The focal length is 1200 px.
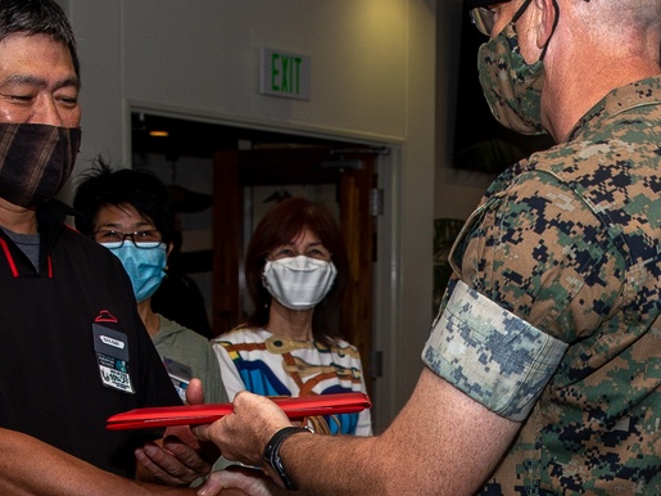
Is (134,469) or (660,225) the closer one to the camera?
(660,225)

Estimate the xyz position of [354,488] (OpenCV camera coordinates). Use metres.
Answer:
(0.03, 0.29, 1.43)

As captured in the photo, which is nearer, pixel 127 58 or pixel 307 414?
pixel 307 414

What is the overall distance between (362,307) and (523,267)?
5066mm

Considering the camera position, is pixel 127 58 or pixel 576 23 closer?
pixel 576 23

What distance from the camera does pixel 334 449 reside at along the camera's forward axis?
1.48 m

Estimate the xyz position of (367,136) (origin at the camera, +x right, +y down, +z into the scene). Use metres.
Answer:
(0.19, -0.58, 6.33)

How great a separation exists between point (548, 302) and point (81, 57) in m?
3.69

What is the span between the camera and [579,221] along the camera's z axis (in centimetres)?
130

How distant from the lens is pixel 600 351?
1.35 metres

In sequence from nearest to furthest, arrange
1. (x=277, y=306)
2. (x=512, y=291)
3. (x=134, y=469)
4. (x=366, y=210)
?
(x=512, y=291) → (x=134, y=469) → (x=277, y=306) → (x=366, y=210)

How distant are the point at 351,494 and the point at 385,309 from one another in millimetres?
5083

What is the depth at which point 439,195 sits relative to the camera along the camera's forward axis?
769 cm

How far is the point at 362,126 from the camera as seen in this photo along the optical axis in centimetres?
632

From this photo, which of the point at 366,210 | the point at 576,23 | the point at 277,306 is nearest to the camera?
the point at 576,23

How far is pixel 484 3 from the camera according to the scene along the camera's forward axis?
164cm

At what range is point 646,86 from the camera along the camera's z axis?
1.50 metres

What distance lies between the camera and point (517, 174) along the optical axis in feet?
4.54

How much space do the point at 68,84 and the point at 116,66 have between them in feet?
9.71

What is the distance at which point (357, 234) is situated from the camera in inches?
249

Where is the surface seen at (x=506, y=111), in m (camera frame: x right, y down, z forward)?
(0.24, -0.19, 1.66)

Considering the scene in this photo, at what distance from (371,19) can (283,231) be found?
294 cm

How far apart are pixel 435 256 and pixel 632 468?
5.80 metres
